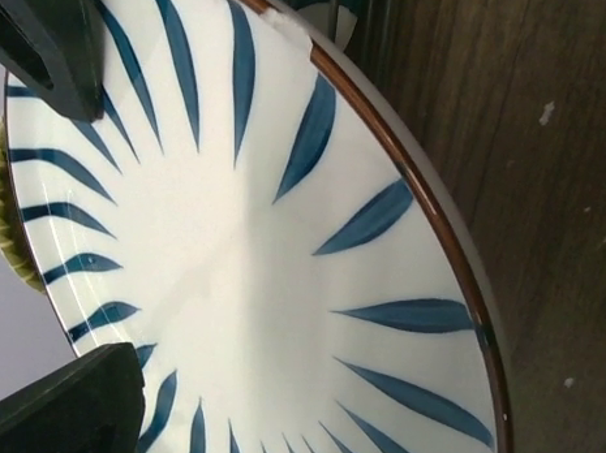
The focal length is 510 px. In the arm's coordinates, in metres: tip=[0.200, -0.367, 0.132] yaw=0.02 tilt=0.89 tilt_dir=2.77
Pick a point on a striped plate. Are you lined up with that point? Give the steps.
Striped plate: pixel (249, 223)
Spot straight below the gripper: (442, 343)
Offset right in the picture ≈ -0.060 m
Offset up in the picture ≈ 0.018 m
Picture right, in the arm's axes = (cos(yaw), sin(yaw)) = (cos(0.02), sin(0.02)) = (1.000, 0.020)
Picture up, in the arm's axes = (-sin(yaw), cos(yaw)) = (-0.020, 1.000)
Move = offset right * picture right + offset up * picture up = -0.060 * (1.000, 0.020) + 0.018 * (-0.020, 1.000) = (-0.060, 0.017) m
New position = tip + move = (0.200, -0.367) + (-0.060, 0.017) = (0.140, -0.350) m
Length of the move = sqrt((-0.060)^2 + 0.017^2) = 0.062 m
Lined up (within 0.02 m)? 0.062 >= 0.02, so no
